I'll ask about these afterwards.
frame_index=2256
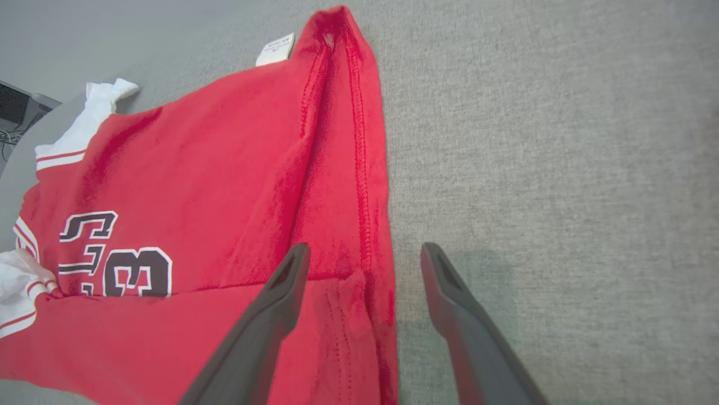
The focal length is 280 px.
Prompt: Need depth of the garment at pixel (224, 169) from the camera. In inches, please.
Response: Around 7 inches.

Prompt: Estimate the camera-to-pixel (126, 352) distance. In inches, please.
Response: Around 6 inches.

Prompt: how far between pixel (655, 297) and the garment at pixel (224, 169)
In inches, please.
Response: Around 8 inches.

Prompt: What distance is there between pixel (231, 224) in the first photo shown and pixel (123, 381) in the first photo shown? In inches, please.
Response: Around 5 inches.

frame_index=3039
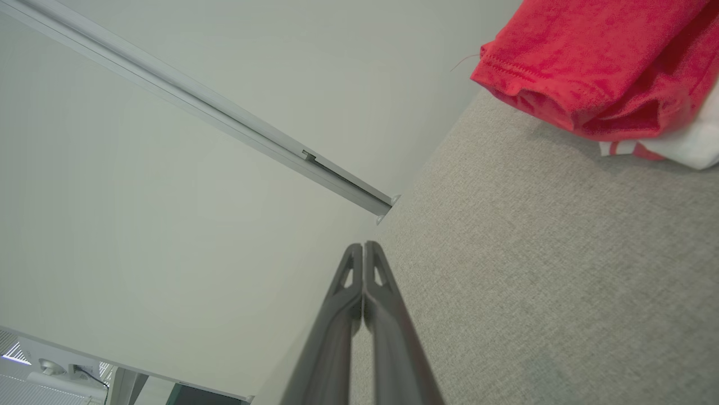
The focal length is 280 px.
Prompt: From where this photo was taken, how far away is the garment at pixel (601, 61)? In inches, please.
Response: Around 5 inches.

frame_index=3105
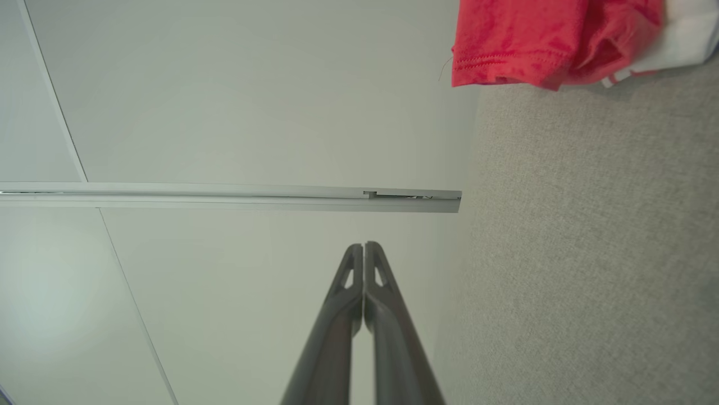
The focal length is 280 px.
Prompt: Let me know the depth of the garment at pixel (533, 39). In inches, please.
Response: Around 6 inches.

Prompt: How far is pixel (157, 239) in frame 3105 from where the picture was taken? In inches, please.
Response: Around 31 inches.

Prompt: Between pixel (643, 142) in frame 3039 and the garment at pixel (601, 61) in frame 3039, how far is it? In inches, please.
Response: Around 2 inches.

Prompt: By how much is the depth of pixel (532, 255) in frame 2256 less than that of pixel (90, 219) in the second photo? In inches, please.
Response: 23 inches.

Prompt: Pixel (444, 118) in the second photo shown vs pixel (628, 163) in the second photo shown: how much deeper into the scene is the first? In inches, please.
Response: Around 19 inches.

